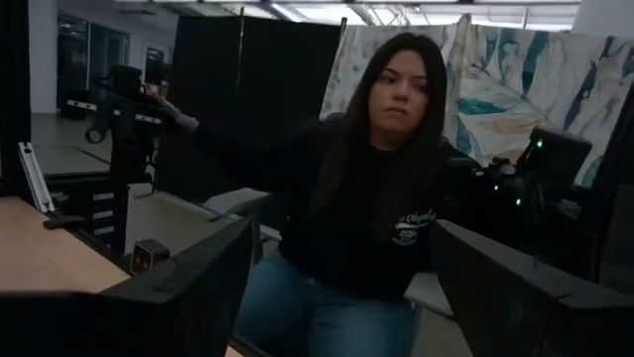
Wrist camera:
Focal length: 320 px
(1) Determine whether the person near [376, 198] is positioned farther from the camera than point [460, 30].
Solution: nope
(2) farther from camera: point [499, 138] than point [202, 184]?
Solution: nope
(3) Could you figure out which of point [117, 190] and point [109, 38] is farther away?
Solution: point [109, 38]
(4) depth of point [90, 267]
Solution: 1.5 feet
(5) the depth at point [357, 231]?
Solution: 2.3 feet
